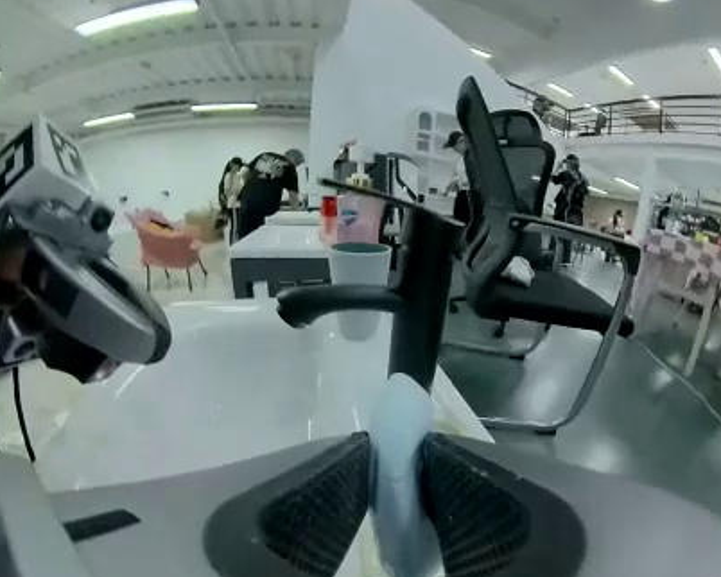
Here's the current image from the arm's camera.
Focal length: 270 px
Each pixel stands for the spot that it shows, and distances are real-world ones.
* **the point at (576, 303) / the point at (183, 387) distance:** 913mm
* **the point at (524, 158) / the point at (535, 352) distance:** 1004mm
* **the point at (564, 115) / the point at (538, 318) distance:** 7444mm
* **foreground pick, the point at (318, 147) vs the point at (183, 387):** The point at (183, 387)
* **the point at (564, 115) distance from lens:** 4875mm
